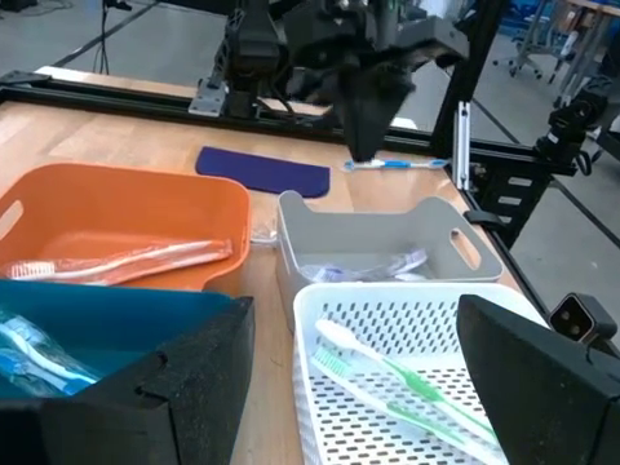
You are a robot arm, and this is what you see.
[INFO] the grey tray located at (351, 240) distance (gripper tips): 36.2 centimetres.
[INFO] Wrist camera up/down from the gripper axis toward the white slotted tray located at (397, 314): Down.
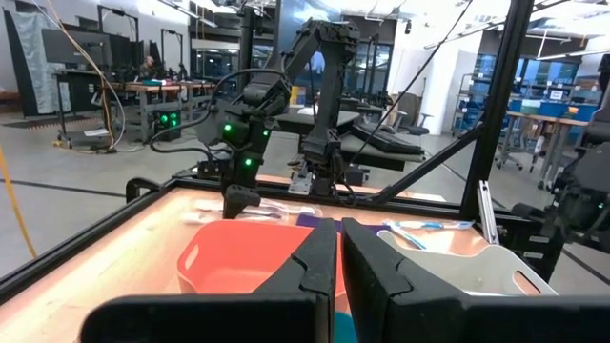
[INFO] the orange tray located at (238, 251) distance (gripper tips): 35.8 centimetres.
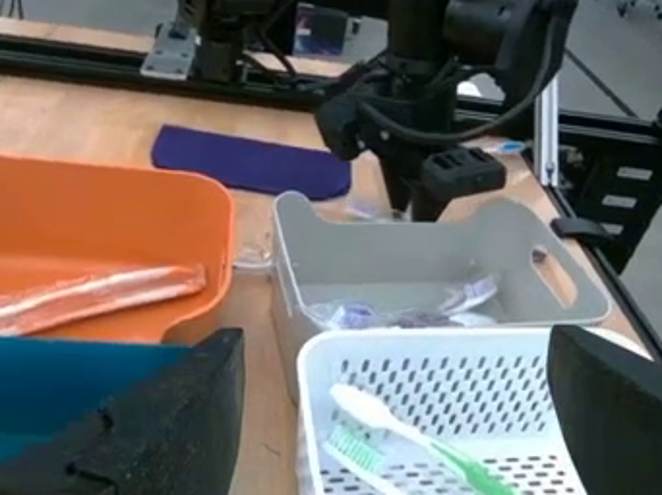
[INFO] the toothbrush located at (359, 405) distance (gripper tips): 20.5 centimetres.
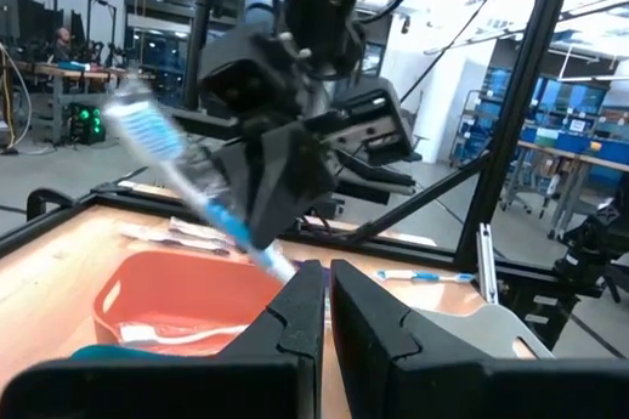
[INFO] the orange tray located at (182, 293) distance (gripper tips): 35.7 centimetres.
